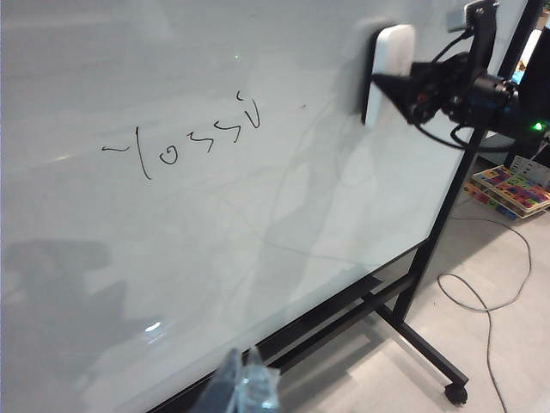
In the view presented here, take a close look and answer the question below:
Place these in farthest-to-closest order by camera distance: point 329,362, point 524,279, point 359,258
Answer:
point 524,279
point 329,362
point 359,258

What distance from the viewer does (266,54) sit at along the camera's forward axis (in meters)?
0.360

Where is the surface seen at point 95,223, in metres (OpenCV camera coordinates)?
(-0.162, 0.014, 0.340)

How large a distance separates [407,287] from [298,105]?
708 millimetres

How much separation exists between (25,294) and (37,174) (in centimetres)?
11.4

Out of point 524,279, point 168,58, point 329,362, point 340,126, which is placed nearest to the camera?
point 168,58

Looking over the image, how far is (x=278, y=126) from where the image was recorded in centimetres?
41.6

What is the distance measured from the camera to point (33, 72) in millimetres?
256

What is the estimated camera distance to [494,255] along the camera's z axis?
1615mm

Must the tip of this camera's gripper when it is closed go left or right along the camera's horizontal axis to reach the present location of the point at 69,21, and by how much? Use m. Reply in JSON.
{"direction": "left", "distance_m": 0.129}

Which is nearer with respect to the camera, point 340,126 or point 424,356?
point 340,126

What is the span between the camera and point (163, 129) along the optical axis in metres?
0.334

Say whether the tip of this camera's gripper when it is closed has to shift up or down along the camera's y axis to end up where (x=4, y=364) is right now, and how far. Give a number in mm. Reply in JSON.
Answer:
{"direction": "down", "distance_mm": 106}

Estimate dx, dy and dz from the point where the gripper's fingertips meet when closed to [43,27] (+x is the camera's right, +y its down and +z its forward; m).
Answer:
(-0.142, -0.152, 0.151)

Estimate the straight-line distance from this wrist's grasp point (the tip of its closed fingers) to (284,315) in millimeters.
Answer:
584

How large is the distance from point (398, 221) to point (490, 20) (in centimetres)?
41.2

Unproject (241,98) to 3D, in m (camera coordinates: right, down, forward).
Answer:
(-0.039, -0.102, 0.367)

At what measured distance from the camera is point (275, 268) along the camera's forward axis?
563mm

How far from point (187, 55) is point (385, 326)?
1.102 meters

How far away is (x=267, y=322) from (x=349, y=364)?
567mm

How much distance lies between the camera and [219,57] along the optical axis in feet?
1.087

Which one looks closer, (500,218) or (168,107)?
(168,107)

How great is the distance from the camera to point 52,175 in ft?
0.975

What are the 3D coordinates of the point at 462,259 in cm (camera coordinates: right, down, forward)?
(72.1, 20.7, 156.7)

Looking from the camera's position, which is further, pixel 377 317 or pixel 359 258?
pixel 377 317

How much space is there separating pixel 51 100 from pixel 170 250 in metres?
0.191

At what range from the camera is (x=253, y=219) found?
47.2cm
